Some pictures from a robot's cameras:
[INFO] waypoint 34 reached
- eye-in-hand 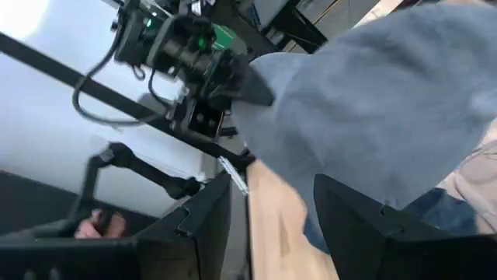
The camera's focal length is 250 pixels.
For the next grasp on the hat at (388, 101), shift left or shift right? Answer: Right.
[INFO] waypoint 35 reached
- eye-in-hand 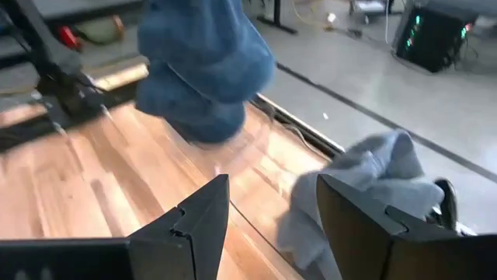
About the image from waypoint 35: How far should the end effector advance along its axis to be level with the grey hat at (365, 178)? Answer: Roughly 4.6 in.
